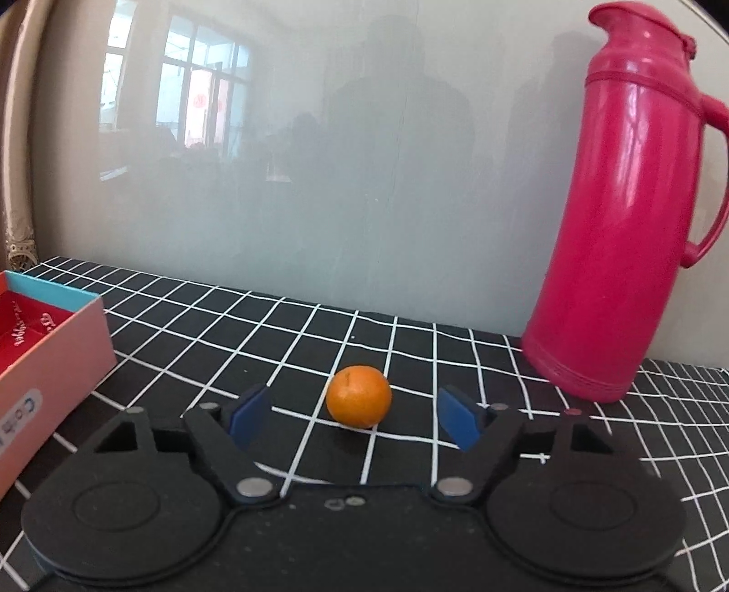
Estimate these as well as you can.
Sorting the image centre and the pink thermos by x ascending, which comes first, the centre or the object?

the centre

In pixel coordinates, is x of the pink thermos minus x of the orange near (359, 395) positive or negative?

positive

